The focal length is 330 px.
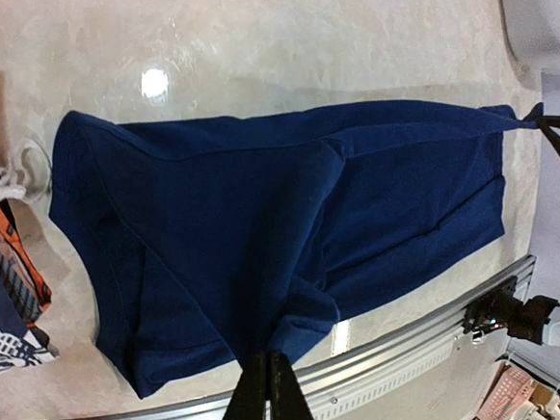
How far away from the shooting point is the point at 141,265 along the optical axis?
274 mm

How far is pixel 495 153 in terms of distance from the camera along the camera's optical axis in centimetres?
45.7

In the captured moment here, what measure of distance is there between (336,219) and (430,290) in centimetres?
23.8

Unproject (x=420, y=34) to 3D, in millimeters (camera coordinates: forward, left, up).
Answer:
(343, -178, 216)

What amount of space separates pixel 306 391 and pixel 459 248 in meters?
0.308

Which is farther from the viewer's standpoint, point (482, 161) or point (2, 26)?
point (482, 161)

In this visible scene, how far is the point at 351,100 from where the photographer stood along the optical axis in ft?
1.062

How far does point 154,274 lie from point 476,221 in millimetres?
471

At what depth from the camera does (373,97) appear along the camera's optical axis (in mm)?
335

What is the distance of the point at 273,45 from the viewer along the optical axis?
277 mm

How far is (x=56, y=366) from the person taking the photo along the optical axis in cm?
26.1

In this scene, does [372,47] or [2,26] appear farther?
[372,47]

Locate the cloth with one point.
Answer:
(250, 231)

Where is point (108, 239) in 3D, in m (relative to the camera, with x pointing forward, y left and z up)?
(0.256, 0.147, -0.026)

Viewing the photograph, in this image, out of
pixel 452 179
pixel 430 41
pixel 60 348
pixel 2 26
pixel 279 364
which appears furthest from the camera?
pixel 452 179

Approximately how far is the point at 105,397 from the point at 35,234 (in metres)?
0.200

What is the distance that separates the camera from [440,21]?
353 millimetres

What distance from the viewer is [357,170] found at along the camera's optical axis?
1.103 feet
